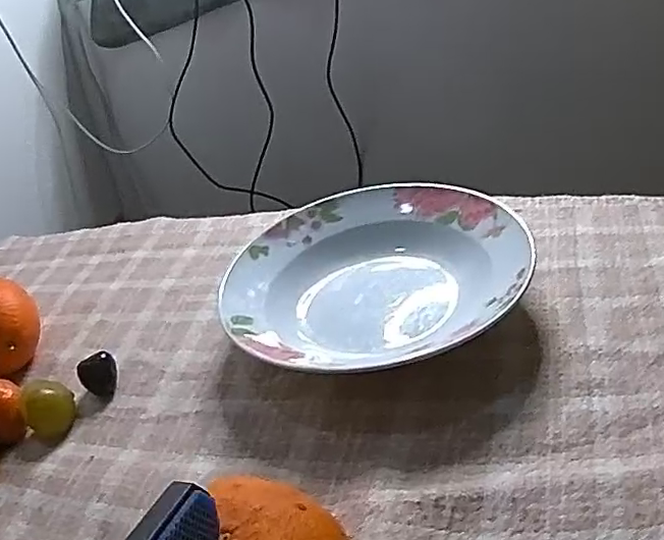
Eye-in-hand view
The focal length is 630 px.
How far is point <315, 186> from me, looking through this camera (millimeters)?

798 millimeters

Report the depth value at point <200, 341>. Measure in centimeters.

38.3 centimeters

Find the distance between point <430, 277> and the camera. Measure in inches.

14.6 inches

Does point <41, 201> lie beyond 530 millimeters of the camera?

yes

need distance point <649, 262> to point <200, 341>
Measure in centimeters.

28.2 centimeters

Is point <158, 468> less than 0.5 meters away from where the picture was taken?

yes

